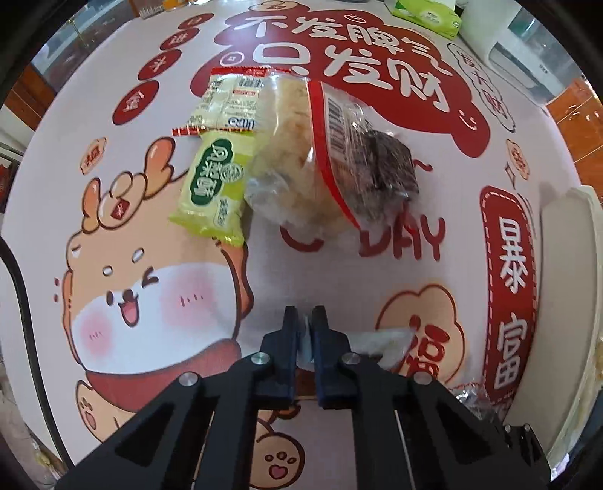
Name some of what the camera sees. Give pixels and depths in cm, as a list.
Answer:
- green packet (215,189): 11.8 cm
- white-red wafer packet (230,102): 12.9 cm

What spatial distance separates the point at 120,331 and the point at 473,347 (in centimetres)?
25.6

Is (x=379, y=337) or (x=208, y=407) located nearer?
(x=208, y=407)

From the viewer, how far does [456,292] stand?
0.135 meters

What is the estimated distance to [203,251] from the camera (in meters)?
0.129

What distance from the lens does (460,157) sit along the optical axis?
0.154 metres

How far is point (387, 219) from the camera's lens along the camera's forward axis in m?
0.137

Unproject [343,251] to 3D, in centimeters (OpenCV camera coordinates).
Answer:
(2.5, -0.2, 13.4)

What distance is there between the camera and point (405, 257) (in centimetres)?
13.6

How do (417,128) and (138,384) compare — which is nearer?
(138,384)

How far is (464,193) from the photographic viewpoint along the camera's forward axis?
0.148 meters

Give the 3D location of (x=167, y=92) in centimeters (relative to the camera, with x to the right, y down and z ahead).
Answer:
(-12.3, -15.1, 14.8)

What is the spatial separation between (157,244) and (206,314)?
0.055 m

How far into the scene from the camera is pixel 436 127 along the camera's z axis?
0.158 meters

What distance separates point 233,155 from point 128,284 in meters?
0.108

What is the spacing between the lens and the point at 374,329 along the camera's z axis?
5.06 inches

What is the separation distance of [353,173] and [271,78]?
0.079m

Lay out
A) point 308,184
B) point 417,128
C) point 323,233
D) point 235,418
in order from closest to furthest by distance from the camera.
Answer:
point 235,418, point 308,184, point 323,233, point 417,128
